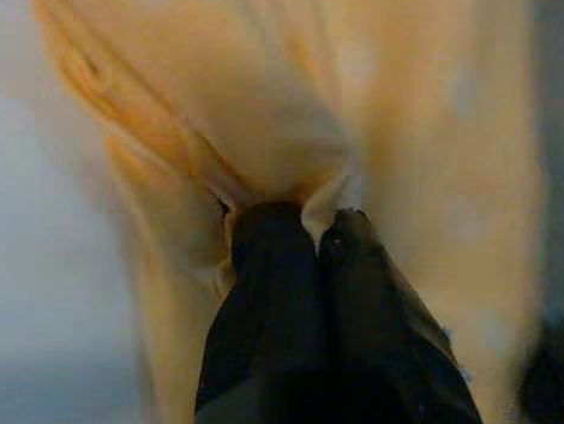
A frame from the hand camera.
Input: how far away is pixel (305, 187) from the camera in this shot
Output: From the viewpoint of this photo, pixel (305, 187) is 8.4 centimetres away.
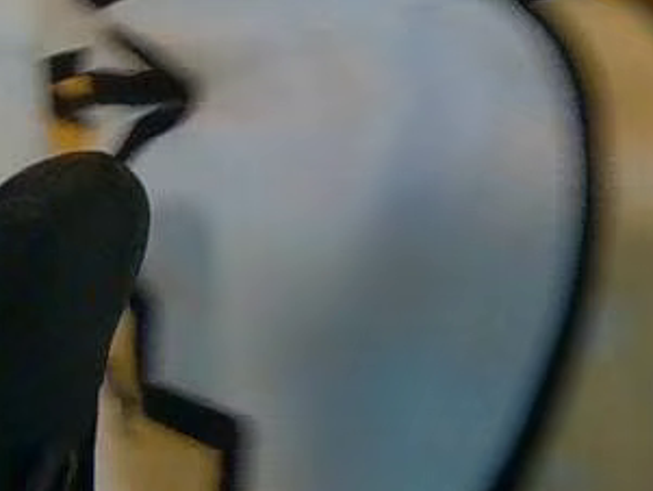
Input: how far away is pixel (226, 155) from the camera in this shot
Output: From the viewpoint of this photo, pixel (226, 155) is 15.0 centimetres away.
